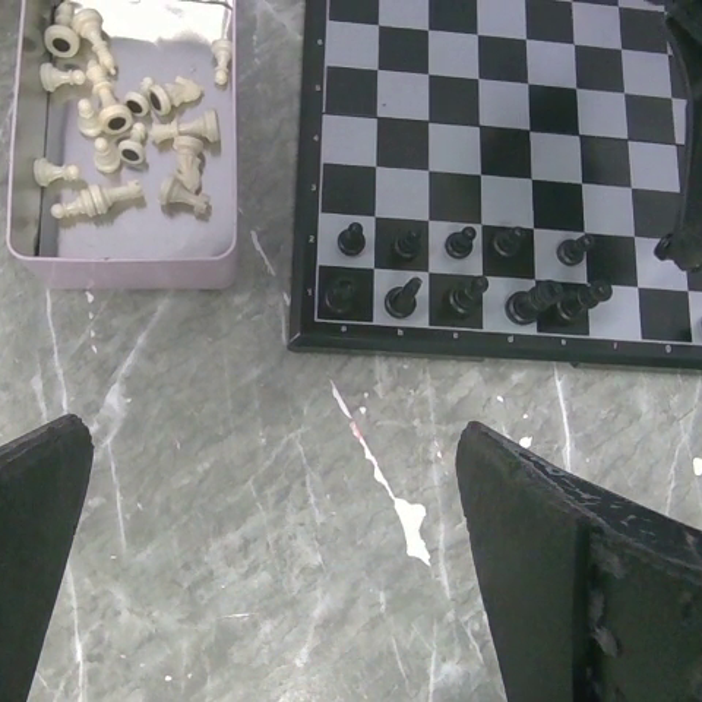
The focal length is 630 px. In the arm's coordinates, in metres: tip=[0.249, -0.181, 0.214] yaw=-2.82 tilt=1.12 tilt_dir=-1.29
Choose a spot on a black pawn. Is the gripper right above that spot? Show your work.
Black pawn: at (404, 296)
Where the gripper would land: (253, 471)
Gap right in the picture ≈ 0.080 m
Gap up in the picture ≈ 0.095 m
Picture right, in the arm's axes = (cos(yaw), sin(yaw)) = (cos(-2.82), sin(-2.82)) = (-0.949, -0.316)
Picture up, in the arm's axes = (-sin(yaw), cos(yaw)) = (0.316, -0.949)
Move = gap right * picture right + gap up * picture up = 0.080 * (-0.949, -0.316) + 0.095 * (0.316, -0.949) = (-0.046, -0.115) m
Goal = tip + move = (0.249, -0.181) + (-0.046, -0.115) = (0.203, -0.296) m
Length of the move = sqrt((-0.046)^2 + (-0.115)^2) = 0.124 m
Lined up (within 0.02 m)? 0.124 >= 0.02, so no
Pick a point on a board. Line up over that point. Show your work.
Board: at (493, 117)
Where the gripper would land: (253, 471)
Gap right in the picture ≈ 0.140 m
Gap up in the picture ≈ 0.214 m
Picture right, in the arm's axes = (cos(yaw), sin(yaw)) = (cos(-2.82), sin(-2.82)) = (-0.949, -0.316)
Picture up, in the arm's axes = (-sin(yaw), cos(yaw)) = (0.316, -0.949)
Move = gap right * picture right + gap up * picture up = 0.140 * (-0.949, -0.316) + 0.214 * (0.316, -0.949) = (-0.065, -0.247) m
Goal = tip + move = (0.249, -0.181) + (-0.065, -0.247) = (0.184, -0.428) m
Length of the move = sqrt((-0.065)^2 + (-0.247)^2) = 0.255 m
Lined up before moving (within 0.02 m)? 0.255 >= 0.02, so no
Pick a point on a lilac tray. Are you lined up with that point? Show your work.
Lilac tray: at (167, 37)
Where the gripper would land: (253, 471)
Gap right in the picture ≈ -0.061 m
Gap up in the picture ≈ 0.265 m
Picture right, in the arm's axes = (cos(yaw), sin(yaw)) = (cos(-2.82), sin(-2.82)) = (-0.949, -0.316)
Picture up, in the arm's axes = (-sin(yaw), cos(yaw)) = (0.316, -0.949)
Move = gap right * picture right + gap up * picture up = -0.061 * (-0.949, -0.316) + 0.265 * (0.316, -0.949) = (0.142, -0.232) m
Goal = tip + move = (0.249, -0.181) + (0.142, -0.232) = (0.391, -0.413) m
Length of the move = sqrt(0.142^2 + (-0.232)^2) = 0.272 m
Lined up (within 0.02 m)? 0.272 >= 0.02, so no
